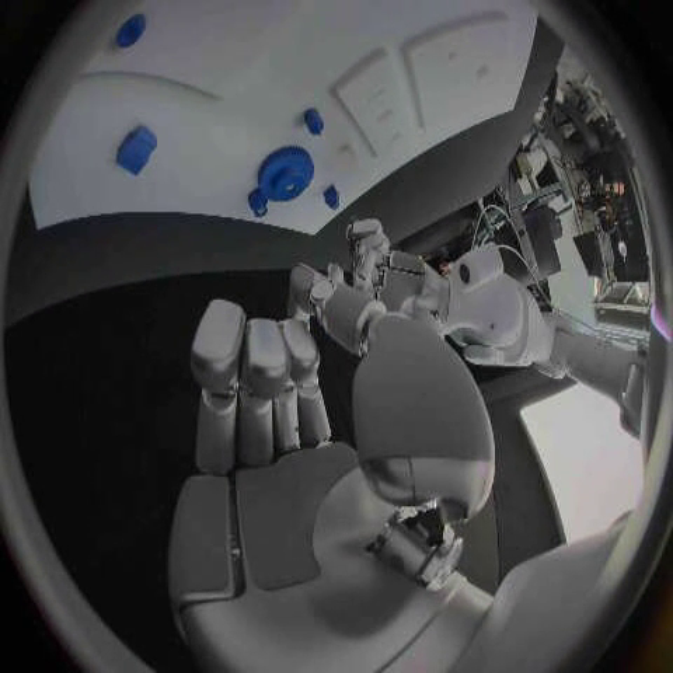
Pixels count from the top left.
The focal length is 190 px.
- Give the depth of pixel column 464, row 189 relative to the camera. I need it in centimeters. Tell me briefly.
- Approximately 37.1 cm.
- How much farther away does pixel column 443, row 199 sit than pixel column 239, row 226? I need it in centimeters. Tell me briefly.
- The gap is 17.2 cm.
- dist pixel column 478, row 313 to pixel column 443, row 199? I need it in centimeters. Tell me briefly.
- approx 35.1 cm
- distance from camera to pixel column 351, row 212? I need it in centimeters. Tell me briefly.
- 33.4 cm, roughly.
